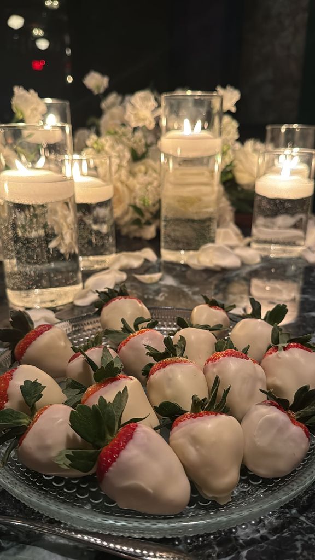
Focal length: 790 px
Q: Need the closer of the small glass candle holder at 188,171 and the strawberry with green leaves at 128,460 to the camera.
a: the small glass candle holder
b: the strawberry with green leaves
A: b: the strawberry with green leaves
Q: Which one's further back, the white chocolate coating at 210,453 or the white carnation at 246,162?
a: the white carnation
b: the white chocolate coating
A: a: the white carnation
Q: The strawberry leaf at 77,459: more than 200 mm from the lens or not?
a: No
b: Yes
A: b: Yes
